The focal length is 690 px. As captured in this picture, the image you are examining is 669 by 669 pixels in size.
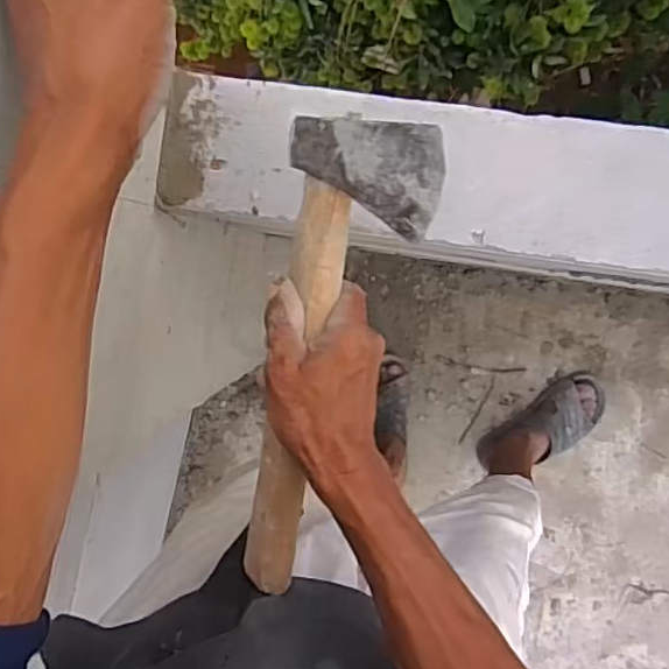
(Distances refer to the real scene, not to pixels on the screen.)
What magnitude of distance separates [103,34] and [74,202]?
65 millimetres

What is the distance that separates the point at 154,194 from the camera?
1.674 ft

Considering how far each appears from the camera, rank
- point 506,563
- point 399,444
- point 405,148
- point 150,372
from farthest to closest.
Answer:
point 399,444, point 506,563, point 150,372, point 405,148

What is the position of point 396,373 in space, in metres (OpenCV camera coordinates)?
(0.120, 0.075, 1.324)

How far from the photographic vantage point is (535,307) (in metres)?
1.328

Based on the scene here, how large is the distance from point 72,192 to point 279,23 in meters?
2.200

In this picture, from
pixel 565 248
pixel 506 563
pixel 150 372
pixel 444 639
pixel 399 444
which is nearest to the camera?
pixel 444 639

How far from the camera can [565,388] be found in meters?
1.291

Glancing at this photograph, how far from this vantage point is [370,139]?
1.204 ft

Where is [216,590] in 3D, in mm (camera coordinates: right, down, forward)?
(-86, 186, 503)

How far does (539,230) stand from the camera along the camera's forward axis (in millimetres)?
487

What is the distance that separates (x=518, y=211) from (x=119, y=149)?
0.987 feet

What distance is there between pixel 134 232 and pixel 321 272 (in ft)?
0.535

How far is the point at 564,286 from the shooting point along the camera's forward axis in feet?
4.313

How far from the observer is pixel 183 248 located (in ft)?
1.979

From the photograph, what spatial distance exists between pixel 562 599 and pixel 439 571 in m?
1.125

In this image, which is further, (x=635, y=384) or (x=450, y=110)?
(x=635, y=384)

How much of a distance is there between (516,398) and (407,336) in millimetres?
244

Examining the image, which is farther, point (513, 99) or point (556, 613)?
point (513, 99)

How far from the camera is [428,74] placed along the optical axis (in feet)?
7.455

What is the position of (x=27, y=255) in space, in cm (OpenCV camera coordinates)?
(-12.0, -3.1, 27.0)

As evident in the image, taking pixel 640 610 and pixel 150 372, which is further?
pixel 640 610

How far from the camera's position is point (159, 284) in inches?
22.10
